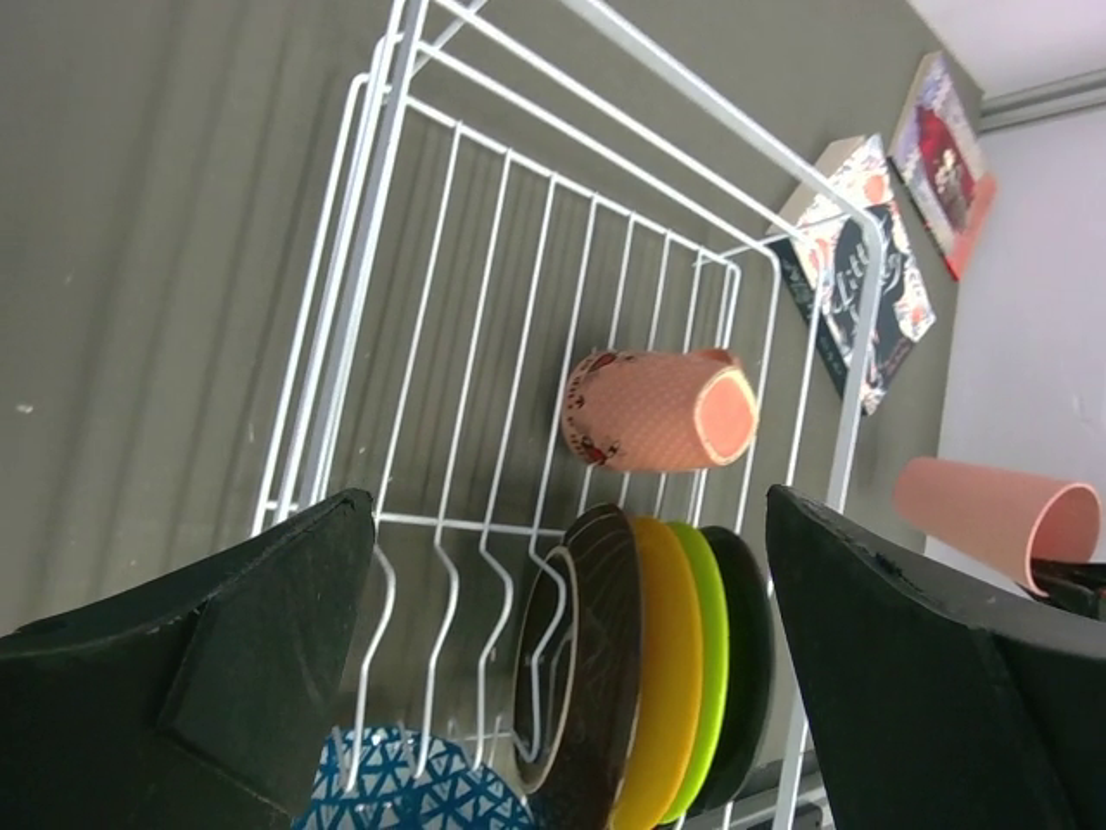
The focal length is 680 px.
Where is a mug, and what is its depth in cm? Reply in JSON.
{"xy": [640, 410], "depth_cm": 33.0}
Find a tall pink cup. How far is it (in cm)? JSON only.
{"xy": [1004, 517], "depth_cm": 50.2}
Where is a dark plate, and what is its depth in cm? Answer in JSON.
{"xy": [574, 799], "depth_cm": 26.2}
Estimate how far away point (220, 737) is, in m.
0.09
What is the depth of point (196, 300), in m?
0.27
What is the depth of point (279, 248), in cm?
29.2
